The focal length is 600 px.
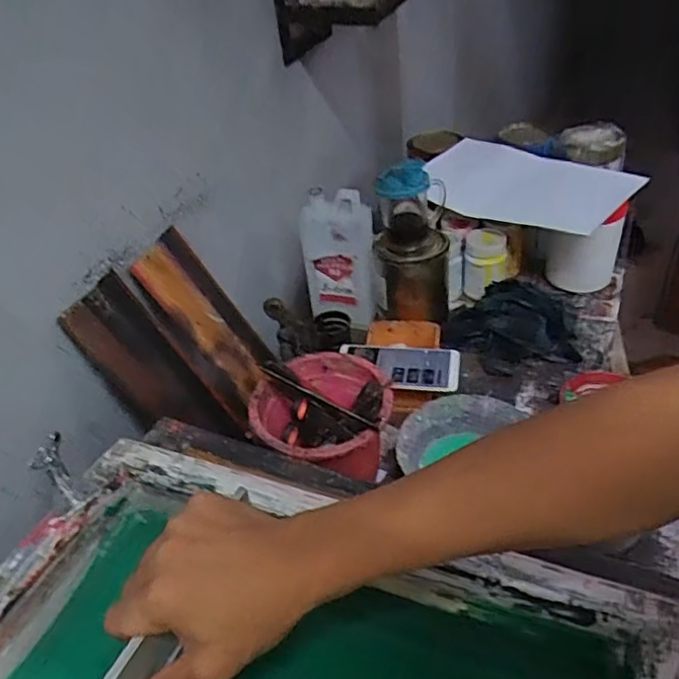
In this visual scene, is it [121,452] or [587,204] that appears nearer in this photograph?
[121,452]

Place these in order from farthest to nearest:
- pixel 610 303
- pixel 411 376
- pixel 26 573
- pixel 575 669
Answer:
pixel 610 303, pixel 411 376, pixel 26 573, pixel 575 669

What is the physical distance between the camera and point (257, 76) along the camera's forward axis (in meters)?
0.928

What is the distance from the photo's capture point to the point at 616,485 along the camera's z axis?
29.7 centimetres

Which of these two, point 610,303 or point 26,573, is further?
point 610,303

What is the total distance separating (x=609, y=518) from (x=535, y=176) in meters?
0.759

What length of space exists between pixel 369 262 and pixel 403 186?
12.0 cm

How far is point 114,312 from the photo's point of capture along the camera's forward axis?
631 millimetres

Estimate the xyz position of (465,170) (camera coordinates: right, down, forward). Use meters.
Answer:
(0.201, -0.269, 0.953)

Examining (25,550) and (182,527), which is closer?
(182,527)

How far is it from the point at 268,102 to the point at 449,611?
2.698 ft

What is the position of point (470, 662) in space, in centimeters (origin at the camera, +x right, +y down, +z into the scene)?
(8.8, 21.7, 40.2)

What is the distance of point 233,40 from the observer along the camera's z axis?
873 millimetres

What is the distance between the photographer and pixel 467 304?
3.139ft

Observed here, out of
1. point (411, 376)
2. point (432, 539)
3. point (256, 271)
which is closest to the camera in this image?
point (432, 539)

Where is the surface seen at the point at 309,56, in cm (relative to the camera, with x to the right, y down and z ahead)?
(-4.8, -45.6, 96.4)

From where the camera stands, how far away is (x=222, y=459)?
552 mm

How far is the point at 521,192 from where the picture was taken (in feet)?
3.159

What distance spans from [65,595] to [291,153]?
2.630 ft

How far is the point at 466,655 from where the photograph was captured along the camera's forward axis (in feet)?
1.328

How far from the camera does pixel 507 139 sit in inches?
41.33

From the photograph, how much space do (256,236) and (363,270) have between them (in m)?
0.231

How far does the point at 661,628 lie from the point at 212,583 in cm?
27.6
